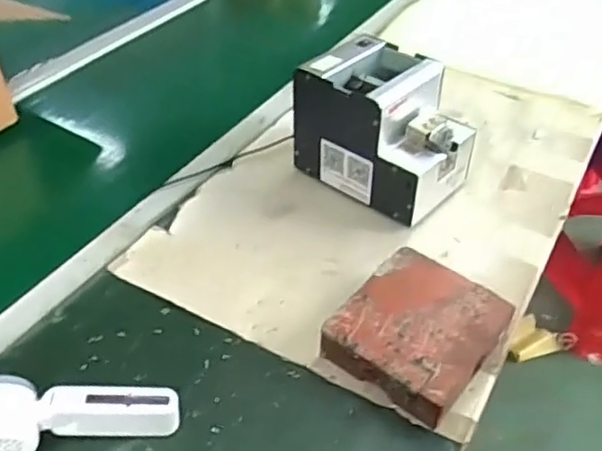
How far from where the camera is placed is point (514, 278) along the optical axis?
66.5 cm

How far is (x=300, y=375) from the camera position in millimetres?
579

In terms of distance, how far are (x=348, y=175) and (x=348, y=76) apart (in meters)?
0.114

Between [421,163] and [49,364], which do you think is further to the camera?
[421,163]

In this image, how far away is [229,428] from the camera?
538 mm

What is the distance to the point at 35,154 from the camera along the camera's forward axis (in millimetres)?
901

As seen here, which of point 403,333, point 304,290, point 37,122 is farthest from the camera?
point 37,122

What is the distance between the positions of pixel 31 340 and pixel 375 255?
35.8cm

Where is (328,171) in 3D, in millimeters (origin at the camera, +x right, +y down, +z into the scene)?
(34, -66, 762)

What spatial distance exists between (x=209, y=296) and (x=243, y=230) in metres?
0.103

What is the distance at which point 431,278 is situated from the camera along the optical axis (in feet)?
2.007

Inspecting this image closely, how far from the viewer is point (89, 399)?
0.517 m

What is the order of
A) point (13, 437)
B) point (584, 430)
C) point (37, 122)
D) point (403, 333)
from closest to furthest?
point (13, 437) → point (403, 333) → point (37, 122) → point (584, 430)

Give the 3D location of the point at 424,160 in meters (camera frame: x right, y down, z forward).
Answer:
(0.137, -0.072, 0.693)

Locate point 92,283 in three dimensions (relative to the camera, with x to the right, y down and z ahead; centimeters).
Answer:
(-21.5, 6.0, 65.5)

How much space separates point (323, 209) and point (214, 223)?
128 millimetres

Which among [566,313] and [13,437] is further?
[566,313]

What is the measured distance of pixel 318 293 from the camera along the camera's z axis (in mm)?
649

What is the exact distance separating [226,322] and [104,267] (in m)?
0.150

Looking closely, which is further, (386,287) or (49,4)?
(49,4)

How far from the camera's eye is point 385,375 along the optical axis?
1.750 feet

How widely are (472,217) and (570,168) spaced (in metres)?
0.178

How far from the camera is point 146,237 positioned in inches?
27.87
